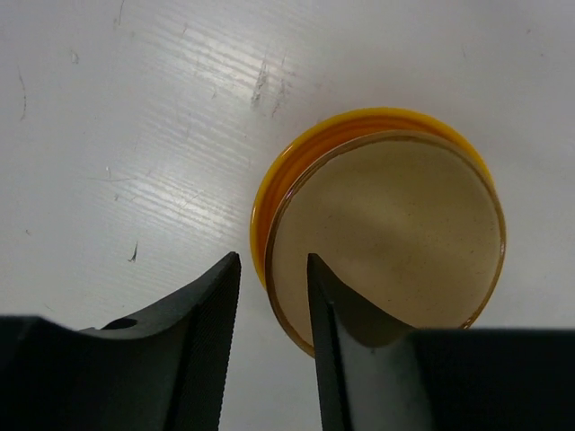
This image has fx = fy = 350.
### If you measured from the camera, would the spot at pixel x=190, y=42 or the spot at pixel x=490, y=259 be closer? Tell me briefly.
The spot at pixel x=490, y=259 is nearer.

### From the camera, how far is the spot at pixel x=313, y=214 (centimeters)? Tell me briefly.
Roughly 14.9 cm.

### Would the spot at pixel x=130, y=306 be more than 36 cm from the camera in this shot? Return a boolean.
False

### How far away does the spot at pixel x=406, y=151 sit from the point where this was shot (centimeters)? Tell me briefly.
That's 14.7 cm.

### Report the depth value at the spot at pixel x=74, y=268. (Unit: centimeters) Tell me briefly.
23.6 cm from the camera.

